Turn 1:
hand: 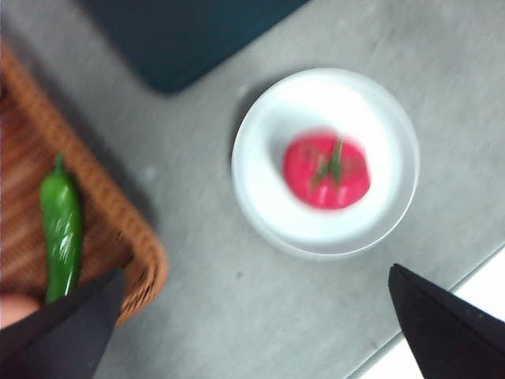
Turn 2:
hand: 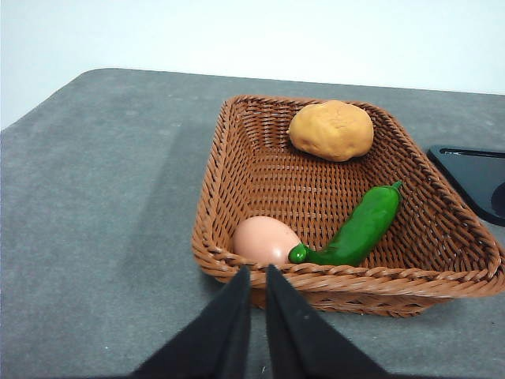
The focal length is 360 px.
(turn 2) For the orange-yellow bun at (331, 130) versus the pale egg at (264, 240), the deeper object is the orange-yellow bun.
